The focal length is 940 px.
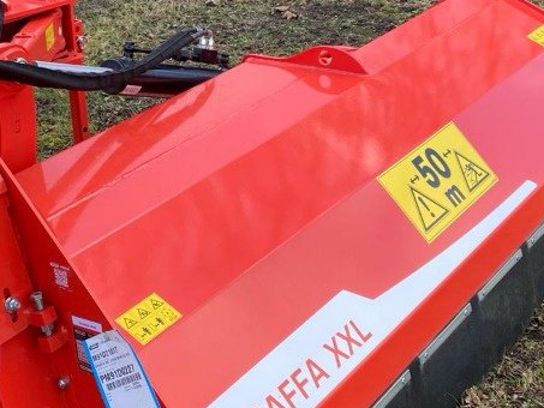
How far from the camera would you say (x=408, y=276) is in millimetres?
2702

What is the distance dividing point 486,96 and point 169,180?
4.66ft

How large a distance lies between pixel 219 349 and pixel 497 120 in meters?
1.60

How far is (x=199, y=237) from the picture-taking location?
7.71ft

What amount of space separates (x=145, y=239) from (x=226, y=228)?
25 centimetres

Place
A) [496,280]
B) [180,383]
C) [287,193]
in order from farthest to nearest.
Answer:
[496,280]
[287,193]
[180,383]

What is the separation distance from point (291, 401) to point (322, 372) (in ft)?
0.45

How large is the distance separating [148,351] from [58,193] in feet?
1.87

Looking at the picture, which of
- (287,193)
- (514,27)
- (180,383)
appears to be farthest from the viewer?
(514,27)

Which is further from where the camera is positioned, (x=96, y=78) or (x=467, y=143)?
(x=467, y=143)

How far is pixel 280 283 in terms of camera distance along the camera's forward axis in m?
2.41

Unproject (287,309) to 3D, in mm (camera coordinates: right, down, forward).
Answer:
(36, 263, 2382)

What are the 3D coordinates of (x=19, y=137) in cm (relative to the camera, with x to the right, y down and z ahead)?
(-88, -23, 321)

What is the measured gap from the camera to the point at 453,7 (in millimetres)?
3823

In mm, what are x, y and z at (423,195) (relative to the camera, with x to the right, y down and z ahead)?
(452, -28, 2925)

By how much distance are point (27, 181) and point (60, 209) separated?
24 cm

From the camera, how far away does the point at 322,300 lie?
2463 millimetres

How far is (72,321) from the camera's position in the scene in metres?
2.14

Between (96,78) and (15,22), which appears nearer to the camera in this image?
(96,78)

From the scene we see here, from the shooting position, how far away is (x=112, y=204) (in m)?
2.34

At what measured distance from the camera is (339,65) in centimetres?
321

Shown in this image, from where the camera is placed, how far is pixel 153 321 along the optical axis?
6.99 ft
